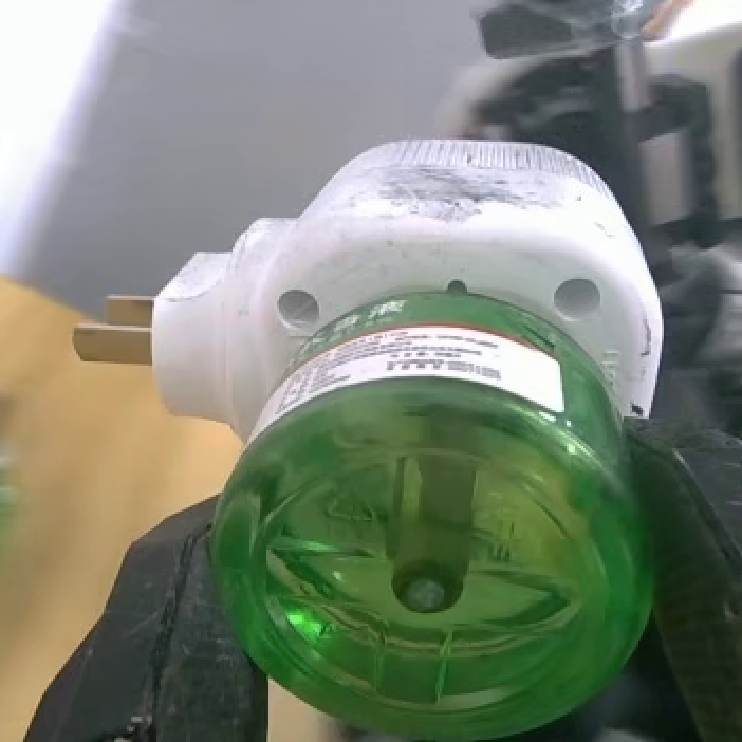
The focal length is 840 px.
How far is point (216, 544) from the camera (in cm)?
7.9
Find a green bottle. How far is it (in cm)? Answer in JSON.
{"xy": [432, 559], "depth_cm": 8.2}
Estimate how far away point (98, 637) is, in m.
0.07
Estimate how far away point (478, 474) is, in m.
0.08
